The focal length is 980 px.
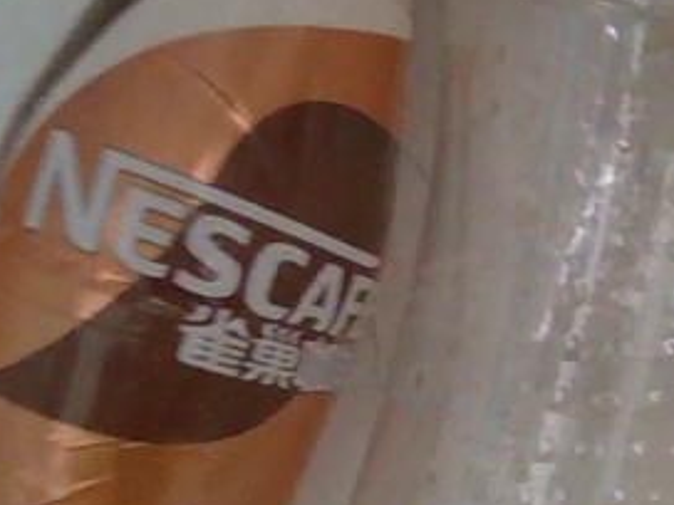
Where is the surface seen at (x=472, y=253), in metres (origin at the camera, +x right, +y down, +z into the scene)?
(0.016, 0.000, 0.113)

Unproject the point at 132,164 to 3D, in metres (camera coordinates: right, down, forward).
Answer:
(-0.023, -0.010, 0.118)

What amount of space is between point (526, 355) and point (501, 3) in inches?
1.66

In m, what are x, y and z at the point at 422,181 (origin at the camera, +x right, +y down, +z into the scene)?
(0.014, -0.012, 0.162)

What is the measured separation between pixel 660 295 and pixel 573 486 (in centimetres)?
2.4

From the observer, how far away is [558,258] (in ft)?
0.355

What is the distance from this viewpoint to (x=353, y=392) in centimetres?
17.2

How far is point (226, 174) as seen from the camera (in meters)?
0.118

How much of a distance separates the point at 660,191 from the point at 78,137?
6.8 centimetres

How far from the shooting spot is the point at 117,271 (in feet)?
0.385

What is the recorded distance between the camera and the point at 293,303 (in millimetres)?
122

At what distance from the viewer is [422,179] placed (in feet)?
0.533

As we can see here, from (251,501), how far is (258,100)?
51mm

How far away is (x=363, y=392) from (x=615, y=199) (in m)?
0.076

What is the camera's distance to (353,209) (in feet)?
0.415

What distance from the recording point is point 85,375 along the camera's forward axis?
11.7 cm

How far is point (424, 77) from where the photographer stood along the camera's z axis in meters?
0.160
